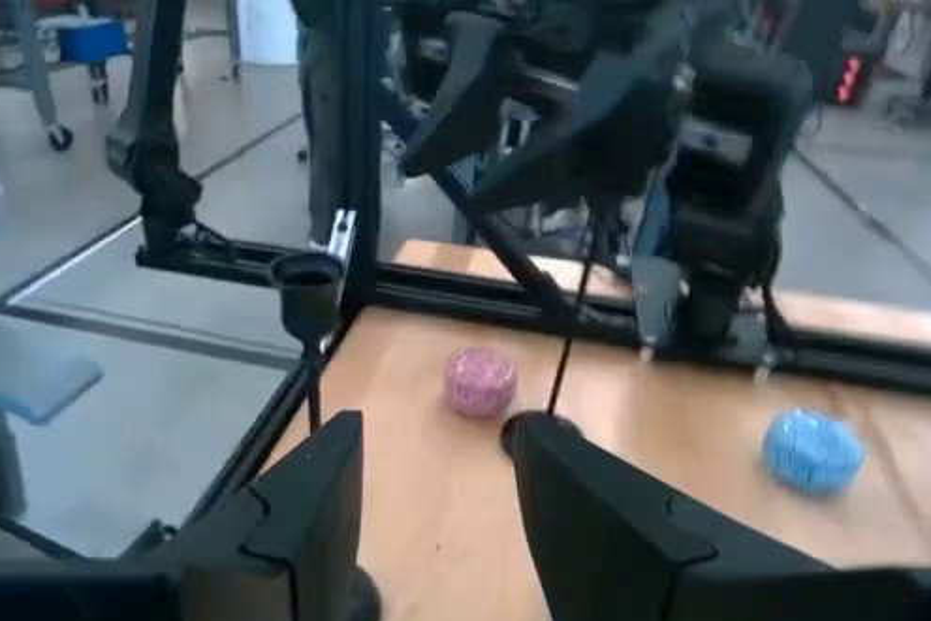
The black holder at column 305, row 271 is located 158 mm from the end effector's fingertips.
